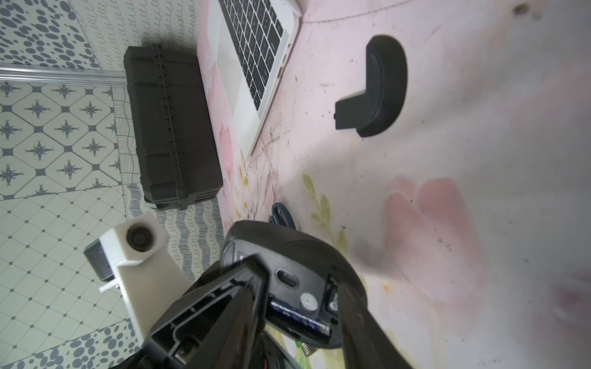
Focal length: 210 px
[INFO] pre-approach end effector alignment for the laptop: Left 5 cm / up 13 cm
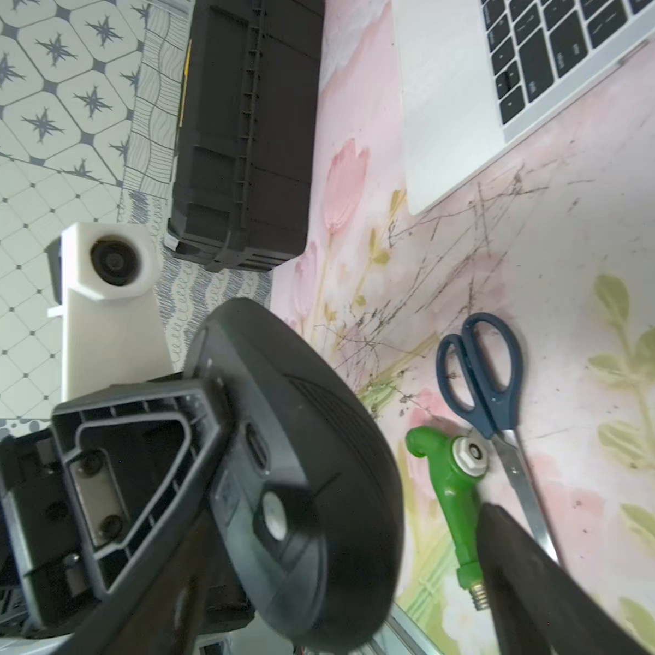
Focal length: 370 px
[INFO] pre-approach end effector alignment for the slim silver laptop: Right 11 cm / up 12 cm
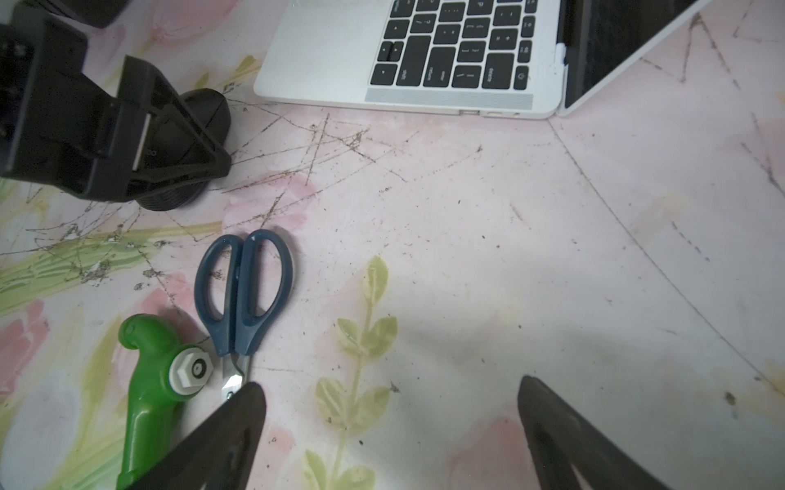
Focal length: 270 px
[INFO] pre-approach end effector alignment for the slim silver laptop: Right 7 cm / up 11 cm
